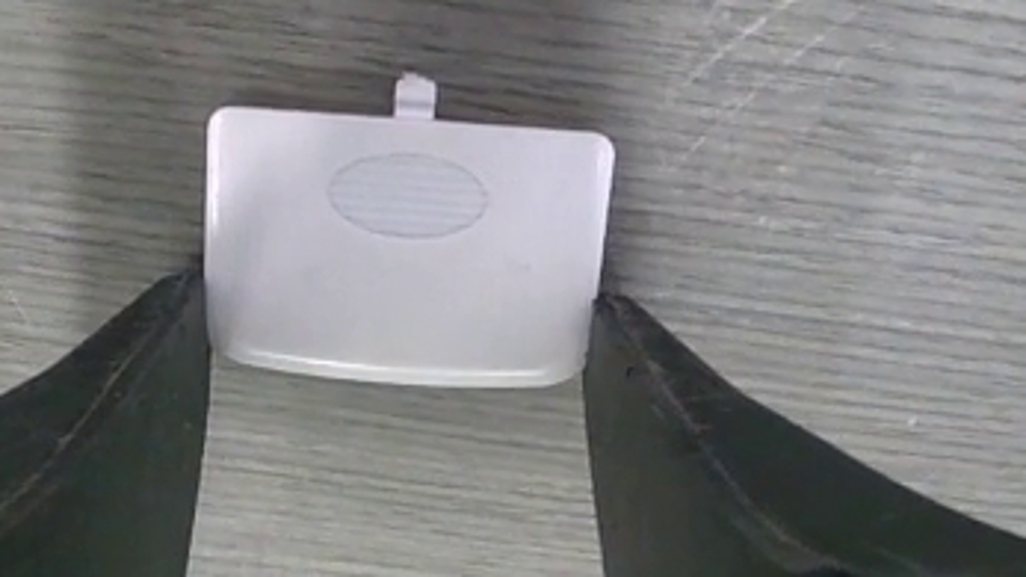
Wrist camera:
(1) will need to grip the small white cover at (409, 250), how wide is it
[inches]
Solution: 1.9 inches.
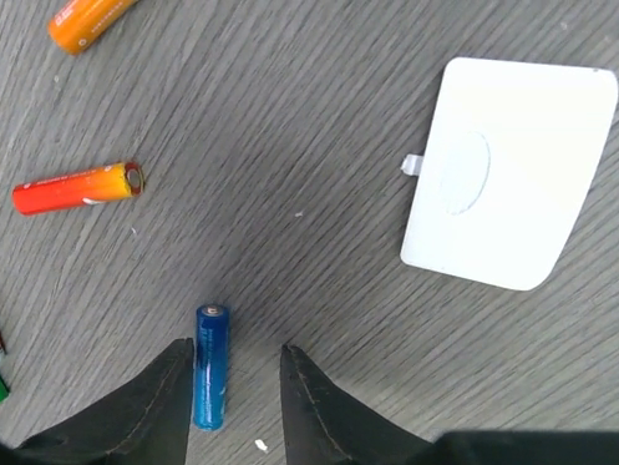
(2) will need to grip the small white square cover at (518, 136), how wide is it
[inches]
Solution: 1.4 inches.
